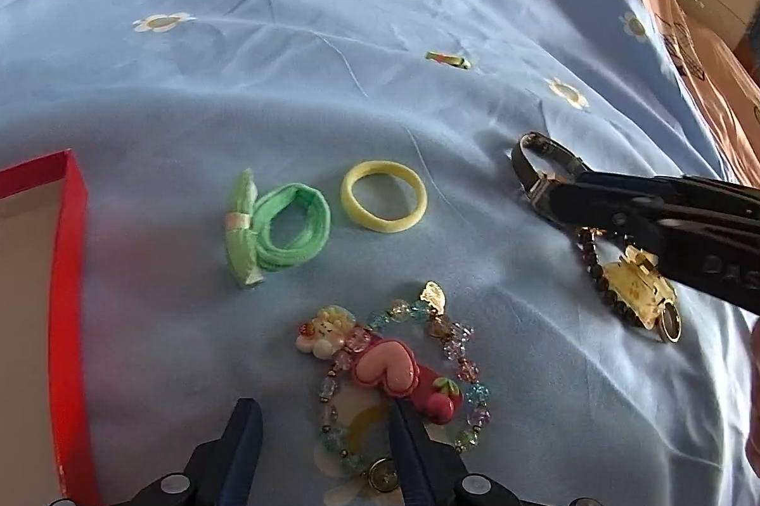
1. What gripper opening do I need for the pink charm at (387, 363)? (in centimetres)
2.1 centimeters
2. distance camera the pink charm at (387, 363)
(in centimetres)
12.8 centimeters
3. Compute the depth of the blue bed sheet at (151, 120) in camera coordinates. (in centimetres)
16.3 centimeters
